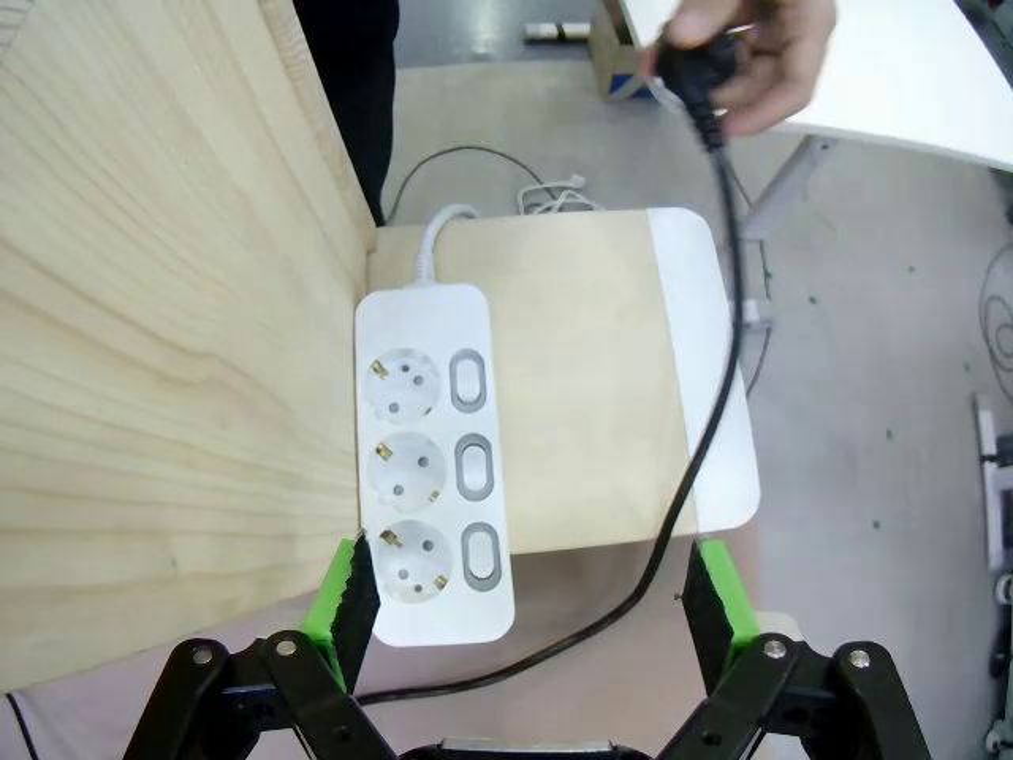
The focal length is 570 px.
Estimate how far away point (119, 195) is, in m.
0.085
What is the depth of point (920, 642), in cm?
117.3
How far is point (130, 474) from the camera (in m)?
0.088
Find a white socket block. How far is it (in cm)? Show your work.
Position in the image: (431, 463)
Opposite edges: (414, 288), (444, 642)
Span in pixels = √((444 - 414)² + (642 - 288)²) = 355 px
Actual span ≈ 17.5 cm
Depth = focal length · actual span / span in pixels = 570 · 17.5 / 355 = 28.1 cm
